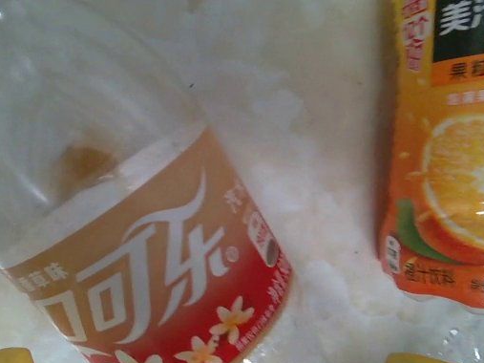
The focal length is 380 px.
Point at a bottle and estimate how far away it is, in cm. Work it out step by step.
Pixel: (185, 324)
Edges: (32, 301), (239, 179)
Span in the image = √((239 − 32)² + (301 − 179)²) = 240 px
Real span ≈ 5.2 cm
Depth = focal length × real span / span in the image = 380 × 5.2 / 240 = 8.2 cm
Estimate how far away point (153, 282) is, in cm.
7.3
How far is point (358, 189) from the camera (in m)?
0.167
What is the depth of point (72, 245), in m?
0.069
